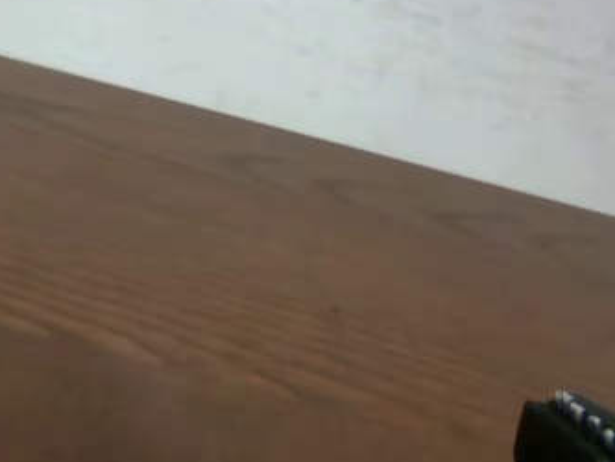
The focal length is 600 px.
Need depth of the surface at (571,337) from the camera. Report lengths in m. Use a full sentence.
The distance between the camera and the surface at (571,337) comes out to 0.454 m.
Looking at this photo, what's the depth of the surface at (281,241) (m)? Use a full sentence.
The distance between the camera and the surface at (281,241) comes out to 0.447 m.
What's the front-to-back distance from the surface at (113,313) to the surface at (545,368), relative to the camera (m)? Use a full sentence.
Along the optical axis, the surface at (545,368) is offset behind the surface at (113,313) by 0.075 m.
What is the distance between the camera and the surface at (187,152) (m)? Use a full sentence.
The surface at (187,152) lies at roughly 0.516 m from the camera.
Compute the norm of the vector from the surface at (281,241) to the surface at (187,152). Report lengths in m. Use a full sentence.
Taking depth into account, the surface at (281,241) and the surface at (187,152) are 0.134 m apart.
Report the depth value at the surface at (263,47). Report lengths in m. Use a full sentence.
From where the picture was taken, the surface at (263,47) is about 0.573 m away.
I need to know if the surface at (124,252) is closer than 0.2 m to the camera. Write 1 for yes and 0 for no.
0
